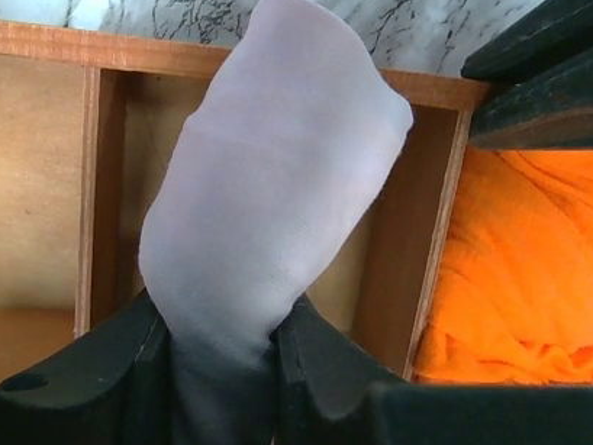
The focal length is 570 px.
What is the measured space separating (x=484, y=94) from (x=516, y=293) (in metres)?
0.052

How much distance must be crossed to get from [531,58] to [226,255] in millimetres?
73

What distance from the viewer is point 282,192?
9.4 centimetres

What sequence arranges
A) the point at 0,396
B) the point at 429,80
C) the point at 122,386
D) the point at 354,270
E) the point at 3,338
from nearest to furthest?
the point at 0,396
the point at 122,386
the point at 429,80
the point at 3,338
the point at 354,270

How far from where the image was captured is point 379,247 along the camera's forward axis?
17.8 centimetres

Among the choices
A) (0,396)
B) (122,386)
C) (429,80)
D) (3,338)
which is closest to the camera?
(0,396)

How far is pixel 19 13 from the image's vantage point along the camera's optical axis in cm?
15.3

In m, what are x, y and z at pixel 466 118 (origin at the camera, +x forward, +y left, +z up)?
(0.133, -0.039, 0.024)

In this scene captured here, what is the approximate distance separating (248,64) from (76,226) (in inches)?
4.05

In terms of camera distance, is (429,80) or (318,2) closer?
(429,80)

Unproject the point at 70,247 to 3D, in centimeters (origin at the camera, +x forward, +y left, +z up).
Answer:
(17.5, 7.2, -0.8)

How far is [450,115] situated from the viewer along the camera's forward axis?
0.137 m

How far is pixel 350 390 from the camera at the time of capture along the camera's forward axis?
7.2 centimetres

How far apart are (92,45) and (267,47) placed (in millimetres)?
43

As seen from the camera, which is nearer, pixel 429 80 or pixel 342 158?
pixel 342 158

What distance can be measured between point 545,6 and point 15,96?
0.453 ft

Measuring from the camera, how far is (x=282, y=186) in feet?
0.309

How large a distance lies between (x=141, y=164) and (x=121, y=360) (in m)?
0.097

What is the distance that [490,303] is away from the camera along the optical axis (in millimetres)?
148

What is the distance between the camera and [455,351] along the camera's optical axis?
0.481 feet

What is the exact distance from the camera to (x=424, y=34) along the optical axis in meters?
0.174

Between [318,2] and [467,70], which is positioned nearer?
[467,70]

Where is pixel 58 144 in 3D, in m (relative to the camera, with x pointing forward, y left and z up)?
(0.165, 0.071, 0.024)
